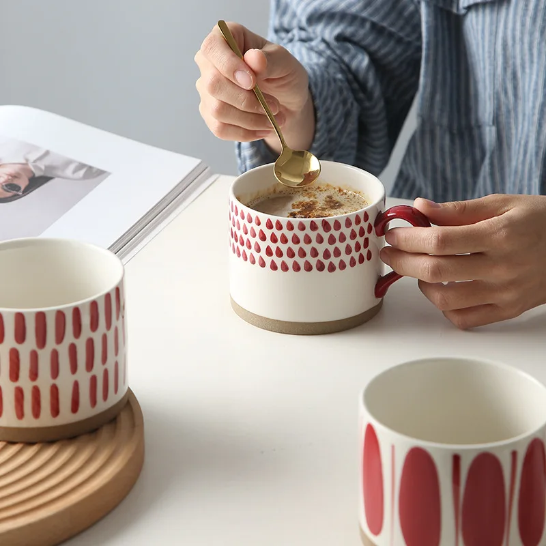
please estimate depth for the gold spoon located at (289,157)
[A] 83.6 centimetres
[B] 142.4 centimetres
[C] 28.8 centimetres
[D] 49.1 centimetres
[A] 83.6 centimetres
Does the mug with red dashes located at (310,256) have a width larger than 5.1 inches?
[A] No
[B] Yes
[A] No
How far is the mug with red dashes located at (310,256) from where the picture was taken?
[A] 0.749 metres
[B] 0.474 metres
[A] 0.749 metres
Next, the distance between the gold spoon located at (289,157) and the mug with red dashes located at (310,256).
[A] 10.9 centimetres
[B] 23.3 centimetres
[A] 10.9 centimetres
